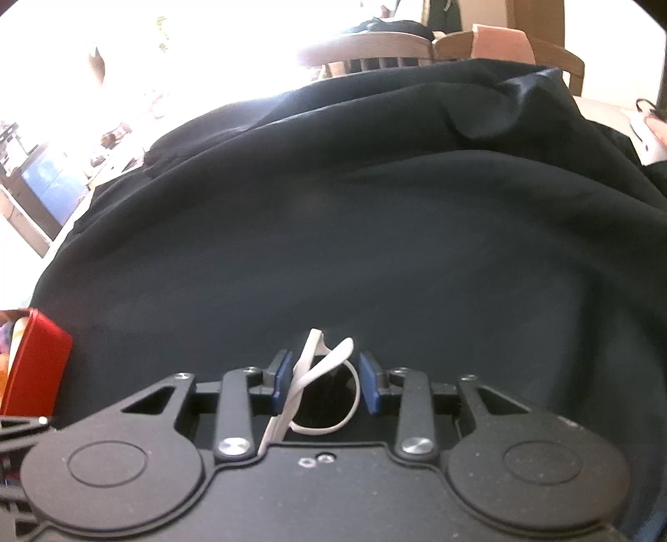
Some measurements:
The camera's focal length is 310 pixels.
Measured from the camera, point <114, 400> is 0.196 m away.
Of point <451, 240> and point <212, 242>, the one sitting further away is point <212, 242>.
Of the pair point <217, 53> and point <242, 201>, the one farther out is point <217, 53>.
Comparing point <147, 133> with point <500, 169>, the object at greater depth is point <147, 133>.
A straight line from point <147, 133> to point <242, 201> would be 3.235 m long.
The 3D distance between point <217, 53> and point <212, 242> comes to 4.545 m.
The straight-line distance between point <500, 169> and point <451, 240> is 0.071 m.
